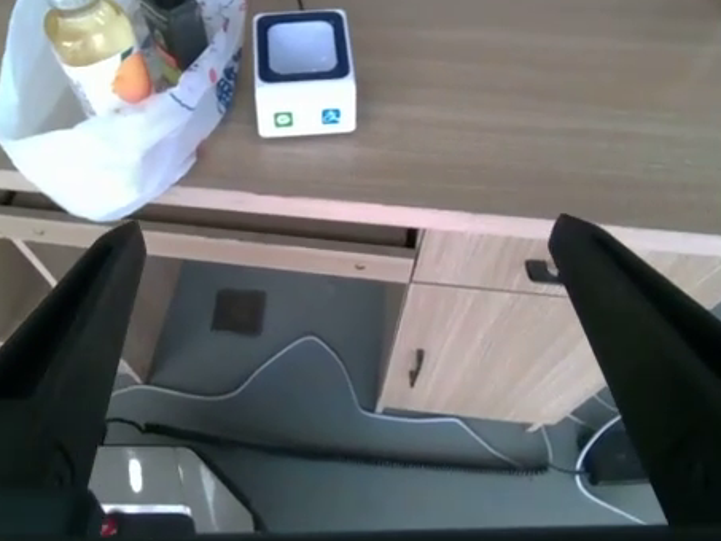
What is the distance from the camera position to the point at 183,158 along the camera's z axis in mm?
422

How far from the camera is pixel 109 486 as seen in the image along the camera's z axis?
2.818ft

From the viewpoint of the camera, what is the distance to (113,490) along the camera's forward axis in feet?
2.806

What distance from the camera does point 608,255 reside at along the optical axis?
0.109 metres

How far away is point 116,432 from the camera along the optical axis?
0.966 meters
